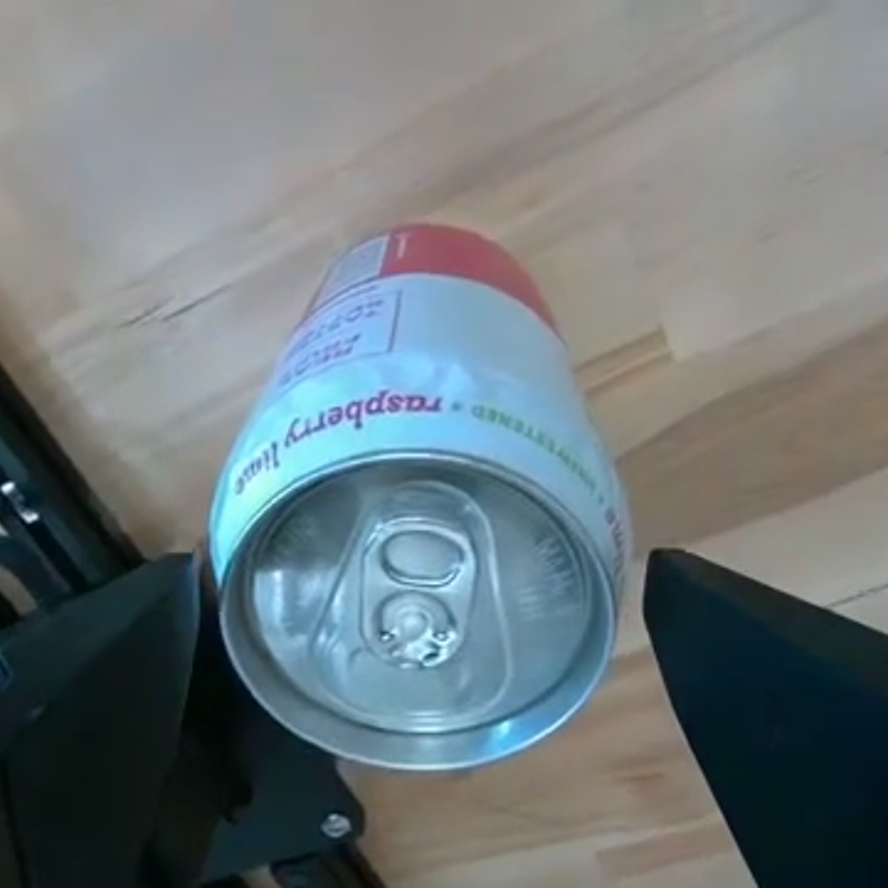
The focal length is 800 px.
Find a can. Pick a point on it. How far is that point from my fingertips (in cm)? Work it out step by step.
Where the fingertips would meet: pixel (430, 592), depth ~ 11.0 cm
Can: pixel (418, 538), depth ~ 10.1 cm
Forward = object depth - fingertip depth = 10.1 - 11.0 = -0.9 cm
Right of the fingertips ~ -0.2 cm
Down from the fingertips ~ -0.8 cm
Total distance = sqrt(forward**2 + right**2 + down**2) = sqrt((-0.9)**2 + (-0.2)**2 + (-0.8)**2) = 1.2 cm
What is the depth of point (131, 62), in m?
0.195
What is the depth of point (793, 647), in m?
0.076
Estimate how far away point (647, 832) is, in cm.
29.7
